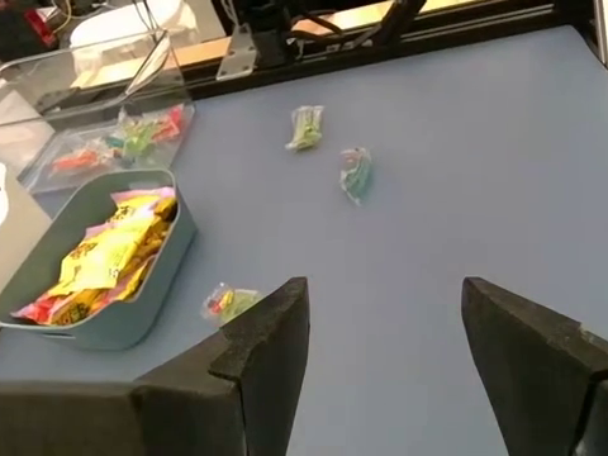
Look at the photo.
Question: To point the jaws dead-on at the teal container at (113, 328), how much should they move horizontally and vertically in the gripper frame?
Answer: left: 0.180 m / down: 0.110 m

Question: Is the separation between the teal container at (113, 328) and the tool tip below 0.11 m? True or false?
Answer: false

